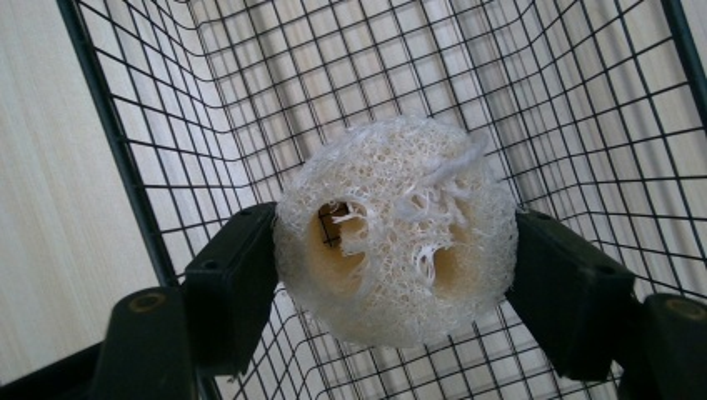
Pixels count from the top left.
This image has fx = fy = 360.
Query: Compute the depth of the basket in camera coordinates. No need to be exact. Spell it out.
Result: One hundred seventy-three millimetres
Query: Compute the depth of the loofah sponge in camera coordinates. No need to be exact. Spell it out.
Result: Eighty-one millimetres
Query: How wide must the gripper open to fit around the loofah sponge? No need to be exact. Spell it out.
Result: Fifty-eight millimetres
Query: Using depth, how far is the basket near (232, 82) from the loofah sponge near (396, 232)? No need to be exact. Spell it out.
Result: One hundred thirty millimetres
